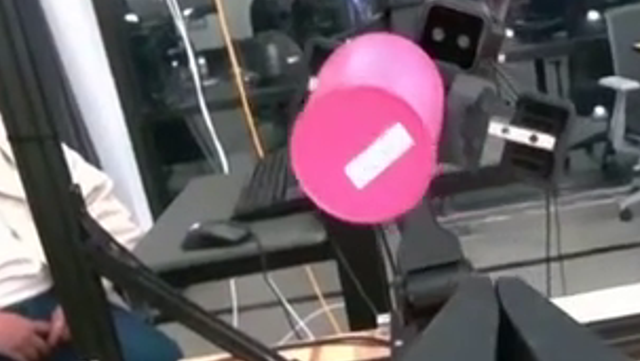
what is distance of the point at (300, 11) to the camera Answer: 383.5 cm.
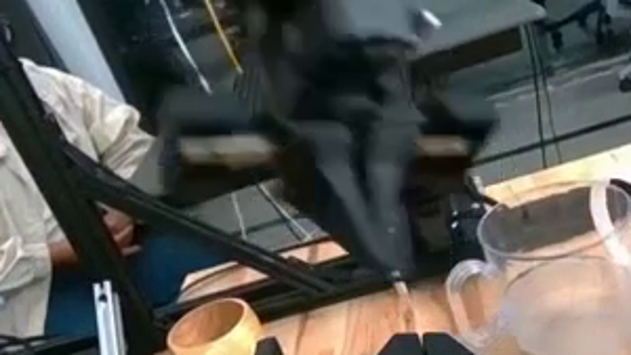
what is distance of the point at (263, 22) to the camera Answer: 34.7 cm.
